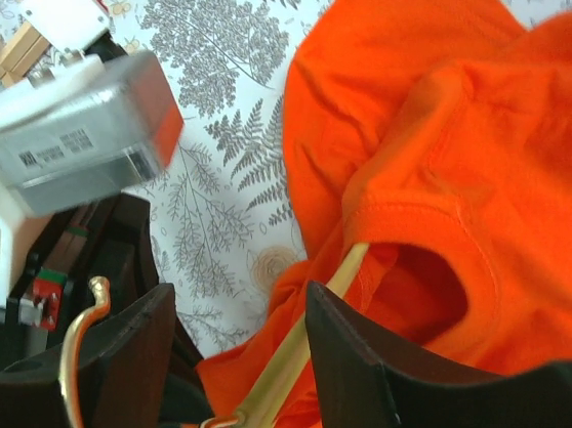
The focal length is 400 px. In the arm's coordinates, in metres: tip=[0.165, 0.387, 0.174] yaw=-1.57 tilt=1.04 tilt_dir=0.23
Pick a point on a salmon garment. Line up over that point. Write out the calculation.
Salmon garment: at (482, 151)
Going straight down, the gripper lands at: (322, 291)
Offset right in the picture ≈ 0.105 m
Offset up in the picture ≈ 0.084 m
Picture right, in the arm's axes = (cos(yaw), sin(yaw)) = (cos(-1.57), sin(-1.57)) = (0.001, -1.000)
Picture up, in the arm's axes = (-sin(yaw), cos(yaw)) = (1.000, 0.001)
Move = offset right * picture right + offset up * picture up = 0.105 * (0.001, -1.000) + 0.084 * (1.000, 0.001) = (0.084, -0.105) m
Goal = tip + move = (0.165, 0.387) + (0.084, -0.105) = (0.249, 0.282) m
Distance to move = sqrt(0.084^2 + (-0.105)^2) = 0.134 m
Lined up to begin with (within 0.02 m)? 0.134 >= 0.02, so no
